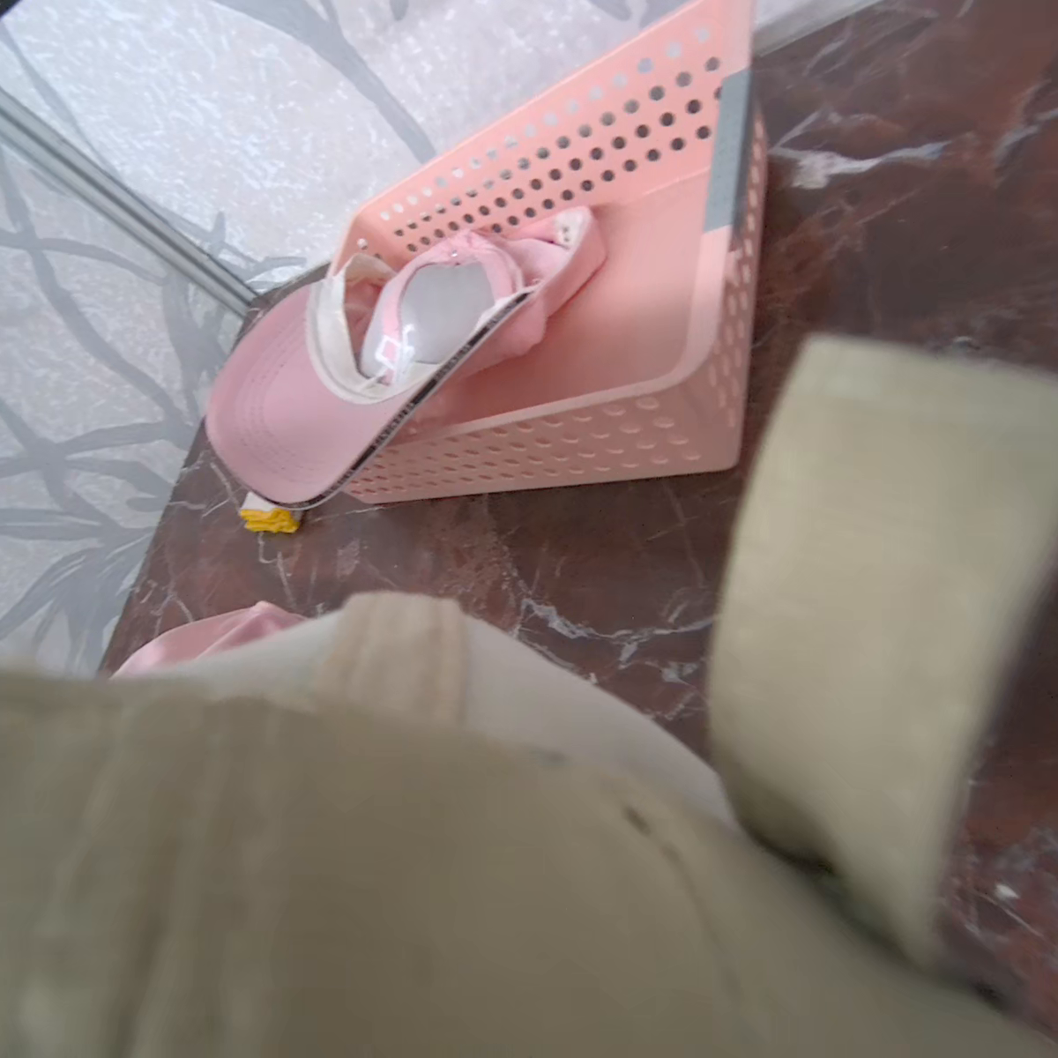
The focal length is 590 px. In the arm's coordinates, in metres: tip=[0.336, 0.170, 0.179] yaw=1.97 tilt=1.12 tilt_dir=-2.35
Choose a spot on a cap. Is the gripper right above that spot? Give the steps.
Cap: pixel (282, 871)
Where the gripper would land: (770, 890)
Gap right in the picture ≈ 0.012 m (measured parallel to the ground, though from here the point appears left of the landing spot)
Gap up in the picture ≈ -0.002 m
Picture right, in the arm's axes = (cos(yaw), sin(yaw)) = (cos(1.97), sin(1.97)) = (-0.389, 0.921)
Picture up, in the arm's axes = (-sin(yaw), cos(yaw)) = (-0.921, -0.389)
Move = gap right * picture right + gap up * picture up = 0.012 * (-0.389, 0.921) + (-0.002) * (-0.921, -0.389) = (-0.003, 0.012) m
Target = tip + move = (0.336, 0.170) + (-0.003, 0.012) = (0.333, 0.182) m
Length of the move = sqrt((-0.003)^2 + 0.012^2) = 0.012 m
Lined up (within 0.02 m)? 0.012 < 0.02, so yes
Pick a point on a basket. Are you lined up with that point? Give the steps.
Basket: pixel (555, 439)
Where the gripper would land: (770, 890)
Gap right in the picture ≈ -0.042 m
Gap up in the picture ≈ 0.172 m
Picture right, in the arm's axes = (cos(yaw), sin(yaw)) = (cos(1.97), sin(1.97)) = (-0.389, 0.921)
Picture up, in the arm's axes = (-sin(yaw), cos(yaw)) = (-0.921, -0.389)
Move = gap right * picture right + gap up * picture up = -0.042 * (-0.389, 0.921) + 0.172 * (-0.921, -0.389) = (-0.142, -0.106) m
Target = tip + move = (0.336, 0.170) + (-0.142, -0.106) = (0.194, 0.064) m
Length of the move = sqrt((-0.142)^2 + (-0.106)^2) = 0.177 m
Lined up (within 0.02 m)? 0.177 >= 0.02, so no
